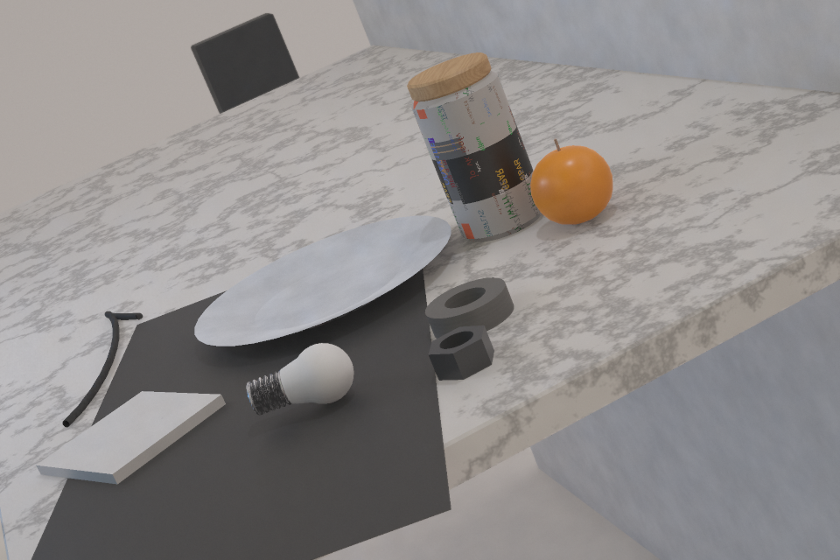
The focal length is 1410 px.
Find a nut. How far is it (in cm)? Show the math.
Location: (461, 353)
Endpoints: (432, 365), (490, 341)
Size in the image = √((490 - 432)² + (365 - 341)²) = 63 px
Real size ≈ 4.2 cm
Depth = focal length · real size / size in the image = 1410 · 4.2 / 63 = 94.0 cm
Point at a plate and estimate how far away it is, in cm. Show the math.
Location: (322, 281)
Endpoints: (196, 336), (450, 227)
Size in the image = √((450 - 196)² + (336 - 227)²) = 276 px
Real size ≈ 23.6 cm
Depth = focal length · real size / size in the image = 1410 · 23.6 / 276 = 120.6 cm
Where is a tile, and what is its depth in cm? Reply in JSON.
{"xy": [130, 436], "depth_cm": 106.0}
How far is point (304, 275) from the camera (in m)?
1.29
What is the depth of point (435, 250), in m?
1.18
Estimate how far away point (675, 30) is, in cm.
142.7
